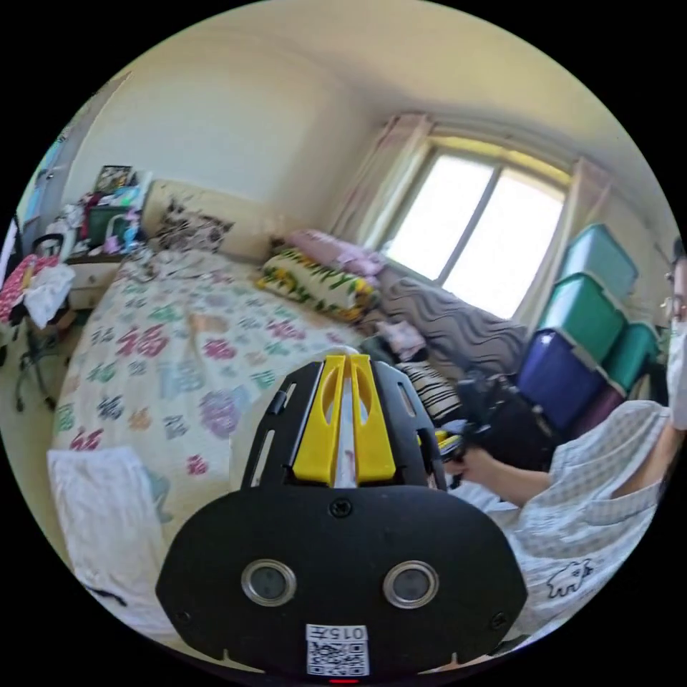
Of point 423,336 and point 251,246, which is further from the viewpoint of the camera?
point 251,246

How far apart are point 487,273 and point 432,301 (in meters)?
0.620

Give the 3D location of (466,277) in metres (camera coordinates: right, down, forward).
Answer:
(1.006, -0.620, 1.458)

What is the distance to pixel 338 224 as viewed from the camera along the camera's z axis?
1.861 metres

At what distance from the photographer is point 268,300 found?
125.0 centimetres

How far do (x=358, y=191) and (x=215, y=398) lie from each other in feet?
7.233

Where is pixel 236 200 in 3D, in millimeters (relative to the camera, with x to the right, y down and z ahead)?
(-1004, -1359, 1342)

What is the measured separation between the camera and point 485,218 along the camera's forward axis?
127.4 cm

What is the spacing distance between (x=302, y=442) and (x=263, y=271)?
1736 millimetres

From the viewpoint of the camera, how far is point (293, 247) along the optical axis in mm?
1622

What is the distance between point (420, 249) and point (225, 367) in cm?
185.3

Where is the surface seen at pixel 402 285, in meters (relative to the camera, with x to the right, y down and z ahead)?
(0.424, -0.503, 1.479)

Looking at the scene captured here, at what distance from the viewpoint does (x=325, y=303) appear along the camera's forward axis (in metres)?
1.402

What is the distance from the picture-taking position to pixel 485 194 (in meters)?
1.220

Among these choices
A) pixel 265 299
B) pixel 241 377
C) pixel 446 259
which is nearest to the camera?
pixel 241 377

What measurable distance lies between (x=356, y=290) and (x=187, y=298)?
41.24 inches

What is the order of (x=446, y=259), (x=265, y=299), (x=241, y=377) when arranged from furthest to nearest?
1. (x=446, y=259)
2. (x=265, y=299)
3. (x=241, y=377)

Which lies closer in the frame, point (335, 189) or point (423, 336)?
point (423, 336)

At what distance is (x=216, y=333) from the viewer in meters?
0.733

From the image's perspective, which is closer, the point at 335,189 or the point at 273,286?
the point at 273,286

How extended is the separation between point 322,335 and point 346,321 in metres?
0.369

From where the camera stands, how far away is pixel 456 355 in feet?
3.877

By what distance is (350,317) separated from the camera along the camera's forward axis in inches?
57.41
